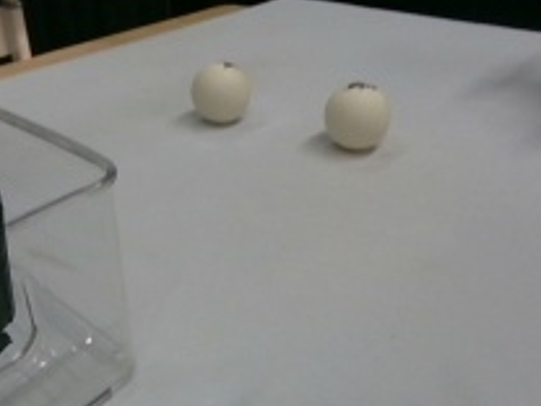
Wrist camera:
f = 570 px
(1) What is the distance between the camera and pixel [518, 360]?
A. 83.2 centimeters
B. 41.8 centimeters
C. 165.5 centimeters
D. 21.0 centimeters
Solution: D. 21.0 centimeters
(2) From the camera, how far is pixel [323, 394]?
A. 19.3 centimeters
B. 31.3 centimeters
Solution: A. 19.3 centimeters
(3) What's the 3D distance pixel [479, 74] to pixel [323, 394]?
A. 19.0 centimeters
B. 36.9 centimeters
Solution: B. 36.9 centimeters
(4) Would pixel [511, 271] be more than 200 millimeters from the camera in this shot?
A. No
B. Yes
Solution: B. Yes
